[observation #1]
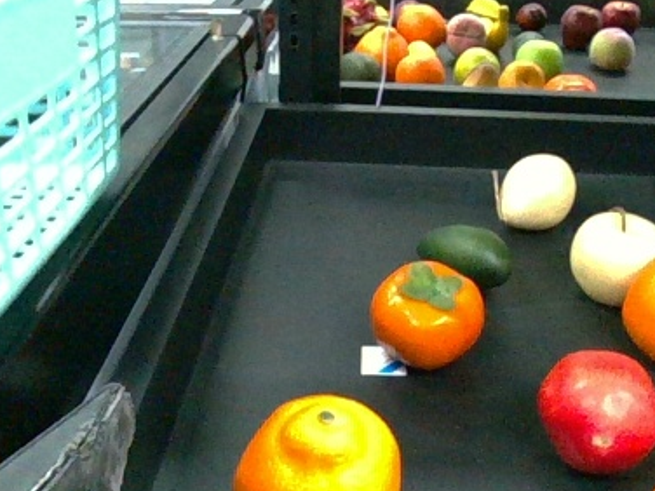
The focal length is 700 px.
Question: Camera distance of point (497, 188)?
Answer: 84.6 centimeters.

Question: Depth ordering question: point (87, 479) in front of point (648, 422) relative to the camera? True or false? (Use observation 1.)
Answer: true

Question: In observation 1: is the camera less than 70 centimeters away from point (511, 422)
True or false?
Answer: true

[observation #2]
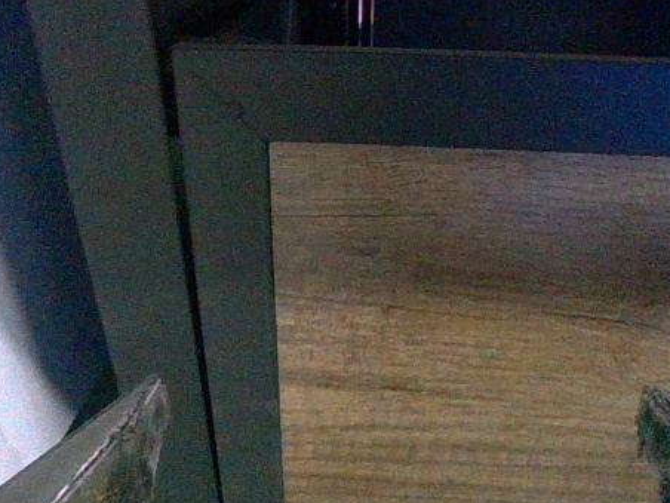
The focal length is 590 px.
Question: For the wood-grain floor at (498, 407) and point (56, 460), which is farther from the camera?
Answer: The wood-grain floor at (498, 407) is further away.

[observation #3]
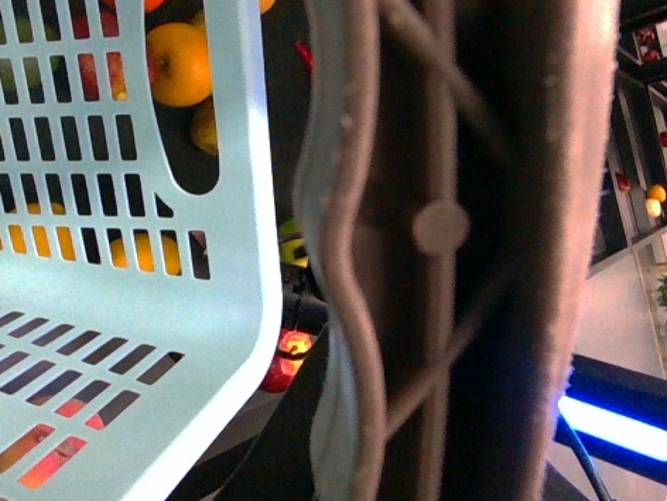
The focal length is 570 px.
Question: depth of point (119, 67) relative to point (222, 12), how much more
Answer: Just about 4.0 centimeters.

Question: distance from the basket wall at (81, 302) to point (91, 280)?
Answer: Straight line: 1.1 centimeters.

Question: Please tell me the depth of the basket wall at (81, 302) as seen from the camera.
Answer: Roughly 27.2 centimeters.

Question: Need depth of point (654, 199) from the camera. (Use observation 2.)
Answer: About 19.4 centimeters from the camera.

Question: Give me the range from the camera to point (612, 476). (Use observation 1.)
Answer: Approximately 48.0 centimeters.

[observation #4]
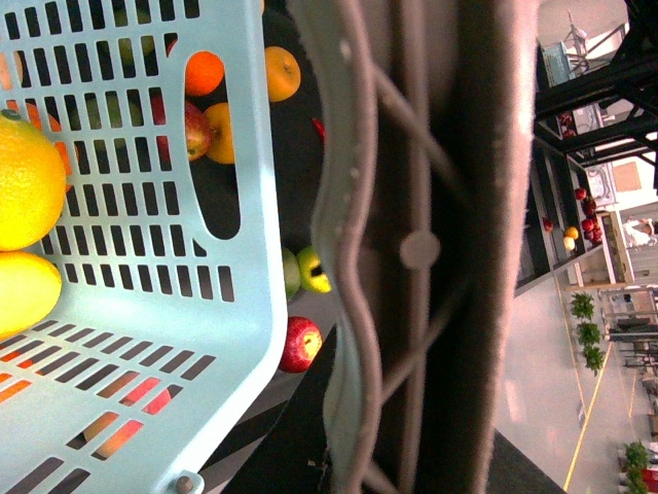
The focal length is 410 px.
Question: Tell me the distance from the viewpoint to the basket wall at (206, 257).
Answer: About 24.7 centimeters from the camera.

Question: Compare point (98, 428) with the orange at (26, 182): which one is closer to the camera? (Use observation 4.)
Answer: point (98, 428)

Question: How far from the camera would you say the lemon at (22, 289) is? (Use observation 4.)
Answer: Close to 25.9 centimeters.

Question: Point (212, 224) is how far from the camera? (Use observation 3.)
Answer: Depth: 23.9 centimeters.

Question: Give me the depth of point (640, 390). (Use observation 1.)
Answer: 46.5 centimeters.

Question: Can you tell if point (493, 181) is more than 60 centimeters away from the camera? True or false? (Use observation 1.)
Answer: true

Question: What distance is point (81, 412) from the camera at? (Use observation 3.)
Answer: I'd say 21.3 centimeters.

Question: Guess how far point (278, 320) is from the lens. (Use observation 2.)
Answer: It's 22.5 centimeters away.

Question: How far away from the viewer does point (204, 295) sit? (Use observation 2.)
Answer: 21.9 centimeters or so.

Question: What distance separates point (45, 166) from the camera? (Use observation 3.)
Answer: About 26.4 centimeters.

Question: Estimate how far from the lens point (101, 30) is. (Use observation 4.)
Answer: Maybe 22.0 centimeters.

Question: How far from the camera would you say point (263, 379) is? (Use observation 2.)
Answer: Looks like 23.9 centimeters.

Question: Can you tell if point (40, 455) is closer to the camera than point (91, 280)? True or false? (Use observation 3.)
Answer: true

